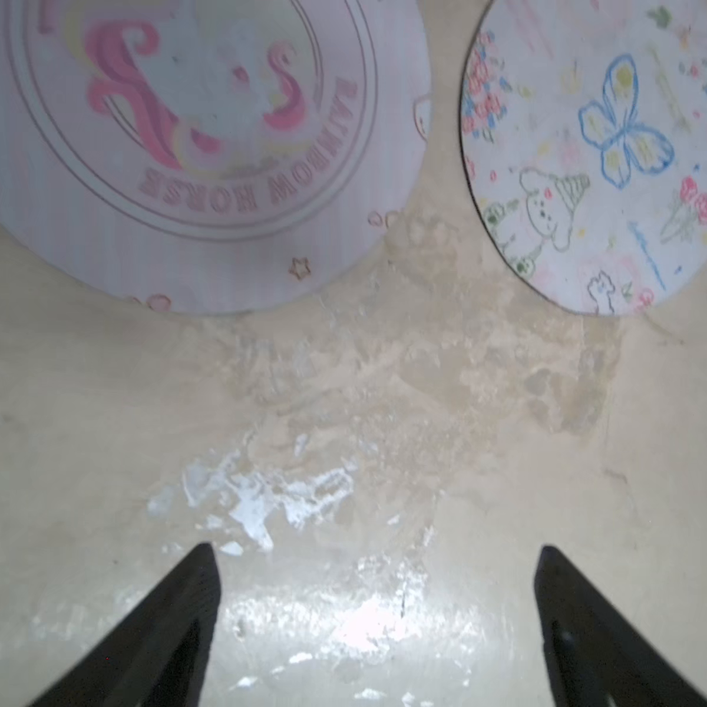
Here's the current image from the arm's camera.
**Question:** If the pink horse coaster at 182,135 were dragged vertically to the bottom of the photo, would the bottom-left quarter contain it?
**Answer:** yes

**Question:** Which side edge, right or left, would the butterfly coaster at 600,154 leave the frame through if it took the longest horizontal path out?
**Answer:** left

